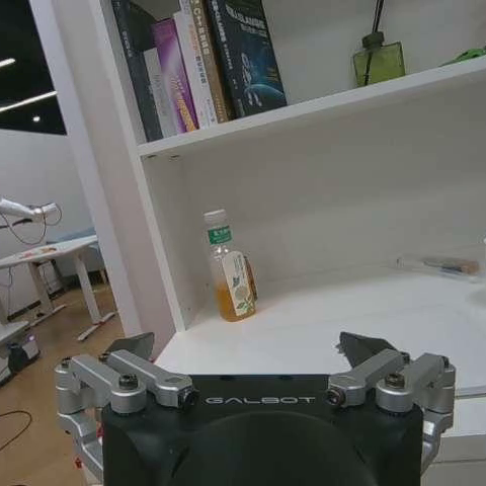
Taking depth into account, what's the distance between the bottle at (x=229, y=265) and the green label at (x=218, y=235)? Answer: 56 mm
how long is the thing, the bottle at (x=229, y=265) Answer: 197 mm
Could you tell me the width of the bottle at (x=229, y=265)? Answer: 63 mm
